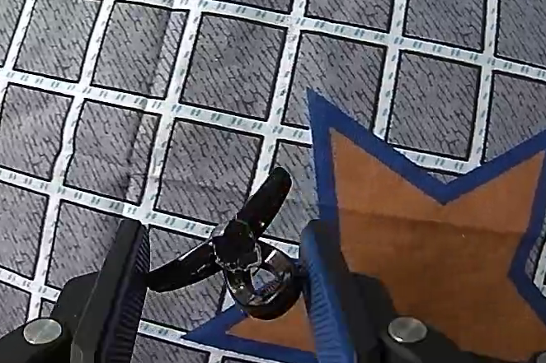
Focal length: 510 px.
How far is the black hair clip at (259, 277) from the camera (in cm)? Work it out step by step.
Physical size ~ 2.5 cm
Edges: (219, 231), (287, 310)
Size in the image = sqrt((287 - 219)**2 + (310 - 231)**2) = 104 px
Distance = focal length * physical size / size in the image = 510 * 2.5 / 104 = 12.3 cm
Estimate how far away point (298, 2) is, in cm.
19.7
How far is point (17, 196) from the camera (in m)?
0.20
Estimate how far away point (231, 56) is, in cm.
19.7
